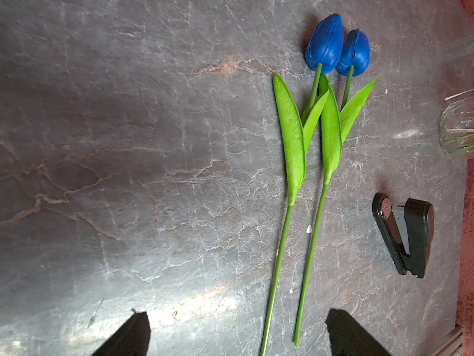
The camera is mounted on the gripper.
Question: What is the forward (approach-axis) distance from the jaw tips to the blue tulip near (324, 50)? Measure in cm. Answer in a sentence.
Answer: In the gripper's forward direction, the gap from the tips to the blue tulip near (324, 50) measures 18.1 cm.

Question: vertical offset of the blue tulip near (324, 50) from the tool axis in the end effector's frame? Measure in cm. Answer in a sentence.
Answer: In the gripper's frame, the vertical correction needed to align with the blue tulip near (324, 50) is 10.8 cm up.

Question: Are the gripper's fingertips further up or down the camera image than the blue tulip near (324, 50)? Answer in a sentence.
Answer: The gripper's fingertips are further down in the camera image.

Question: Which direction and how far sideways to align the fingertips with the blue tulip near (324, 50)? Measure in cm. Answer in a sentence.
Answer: Measured sideways from the fingers, the position of the blue tulip near (324, 50) is 8.0 cm right.

